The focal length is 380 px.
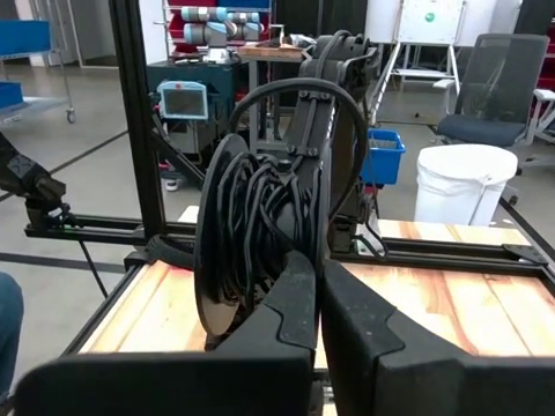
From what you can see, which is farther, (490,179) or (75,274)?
(75,274)

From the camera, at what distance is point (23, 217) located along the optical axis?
2357mm

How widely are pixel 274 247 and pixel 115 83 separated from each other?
638.2 cm

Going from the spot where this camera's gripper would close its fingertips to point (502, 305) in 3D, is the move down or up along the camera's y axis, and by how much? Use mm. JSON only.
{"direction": "down", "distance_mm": 140}

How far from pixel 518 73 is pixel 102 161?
3244 mm

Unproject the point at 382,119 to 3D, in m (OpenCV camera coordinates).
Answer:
(1.257, -1.061, 4.473)

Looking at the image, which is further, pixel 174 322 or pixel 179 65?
pixel 179 65

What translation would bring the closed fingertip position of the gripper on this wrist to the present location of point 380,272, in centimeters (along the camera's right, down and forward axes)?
(17.6, 9.8, 56.5)

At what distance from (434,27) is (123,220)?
446.4cm

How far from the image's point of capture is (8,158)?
26.41 inches

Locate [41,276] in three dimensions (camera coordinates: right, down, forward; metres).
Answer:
(-1.172, 0.342, 1.849)

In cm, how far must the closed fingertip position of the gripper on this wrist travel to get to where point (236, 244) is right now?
3.4

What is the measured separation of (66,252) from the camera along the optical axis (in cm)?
204.3

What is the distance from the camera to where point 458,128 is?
8.023 ft

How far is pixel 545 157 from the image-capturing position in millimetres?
3226

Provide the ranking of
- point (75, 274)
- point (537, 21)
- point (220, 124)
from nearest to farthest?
point (75, 274), point (220, 124), point (537, 21)

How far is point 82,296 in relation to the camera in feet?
5.695

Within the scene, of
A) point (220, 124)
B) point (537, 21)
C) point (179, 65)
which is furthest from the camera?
point (537, 21)

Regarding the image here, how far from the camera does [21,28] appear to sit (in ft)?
11.631

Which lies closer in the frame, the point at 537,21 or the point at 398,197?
the point at 398,197

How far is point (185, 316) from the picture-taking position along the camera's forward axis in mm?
570

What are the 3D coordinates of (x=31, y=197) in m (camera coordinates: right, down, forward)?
(-0.470, -0.021, 0.714)

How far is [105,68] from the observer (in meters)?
6.233

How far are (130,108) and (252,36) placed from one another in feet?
8.749

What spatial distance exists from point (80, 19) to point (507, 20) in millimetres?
5523

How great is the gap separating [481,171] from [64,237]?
160.5 centimetres

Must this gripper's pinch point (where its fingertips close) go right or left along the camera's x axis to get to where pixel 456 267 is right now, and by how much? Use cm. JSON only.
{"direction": "right", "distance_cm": 31.6}
